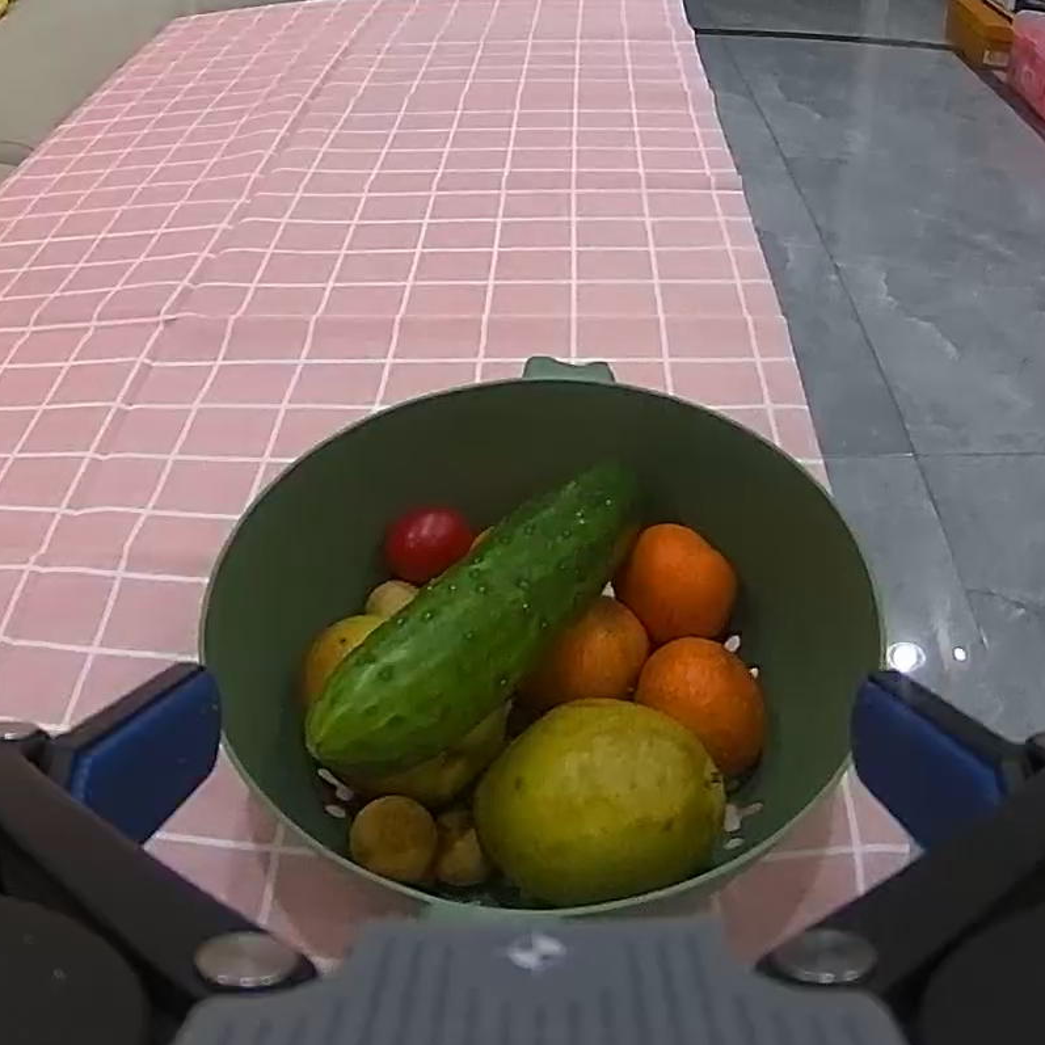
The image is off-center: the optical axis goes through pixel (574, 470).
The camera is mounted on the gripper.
position of the cucumber wrt camera, x right, y down, z forward, units cm?
(-1.7, 4.7, 25.5)
